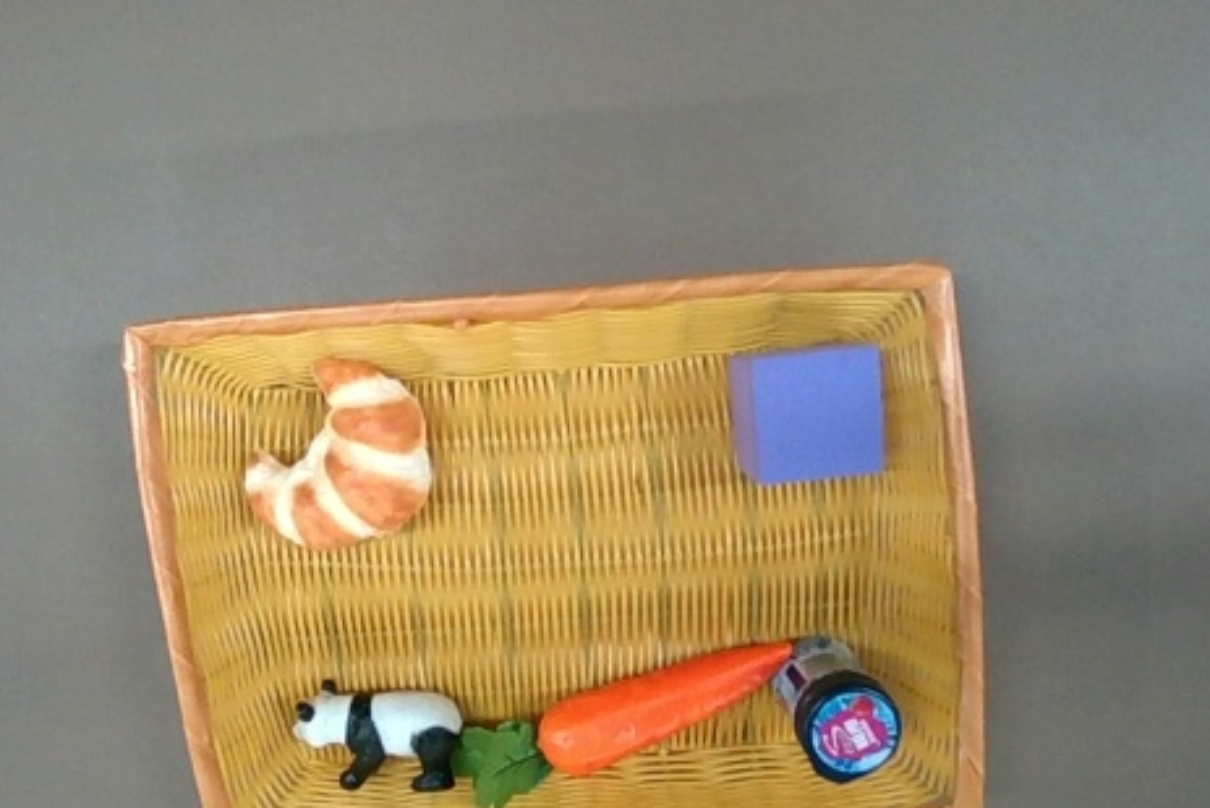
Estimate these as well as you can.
From the camera's view, which side of the toy panda should I push, right or left, to slide it toward the carrot?
Answer: left
Would a coin placed midway between the toy panda and the small bottle at (848, 723) be on the left of the small bottle at (848, 723) in the photo?
Answer: yes
In a horizontally flipped copy of this image, which side of the purple cube at (806, 409) would the carrot be on, right or left?
Answer: right
If someone accidentally deleted half the image and the purple cube at (806, 409) survived, which half went, left or right?
Answer: left
In the camera image, which way does the gripper travel when it goes straight from the small bottle at (848, 723) over to the croissant: right or left?
Answer: left
Suppose a haze effect is added that grows stronger toward the top of the picture; which of the purple cube at (806, 409) or the small bottle at (848, 723) looks hazier?
Answer: the purple cube
